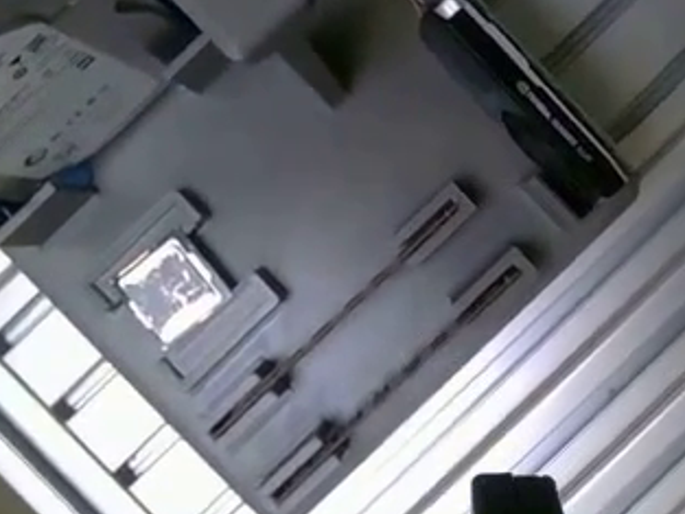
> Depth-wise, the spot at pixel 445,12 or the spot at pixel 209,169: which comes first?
Looks like the spot at pixel 445,12.
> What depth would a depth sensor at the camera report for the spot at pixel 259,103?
Roughly 369 mm.
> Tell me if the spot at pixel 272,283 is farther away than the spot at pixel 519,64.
yes
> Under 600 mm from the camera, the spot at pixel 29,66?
yes
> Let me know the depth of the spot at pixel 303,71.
Roughly 285 mm from the viewpoint.
